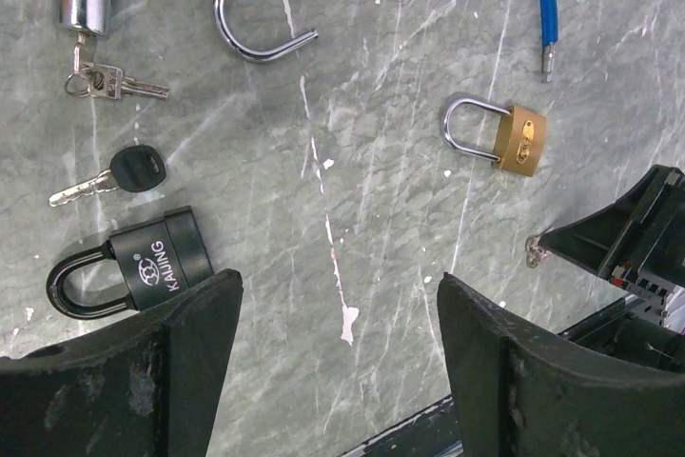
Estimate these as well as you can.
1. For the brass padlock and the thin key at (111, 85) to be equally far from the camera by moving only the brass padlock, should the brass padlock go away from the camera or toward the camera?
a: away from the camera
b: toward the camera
b
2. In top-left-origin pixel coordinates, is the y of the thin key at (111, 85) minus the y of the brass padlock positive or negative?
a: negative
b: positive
a
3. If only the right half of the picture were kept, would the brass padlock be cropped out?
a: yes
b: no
b
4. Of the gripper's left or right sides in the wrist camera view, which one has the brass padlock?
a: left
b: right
b
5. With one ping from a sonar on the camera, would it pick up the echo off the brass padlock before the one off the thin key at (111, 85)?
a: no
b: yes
a
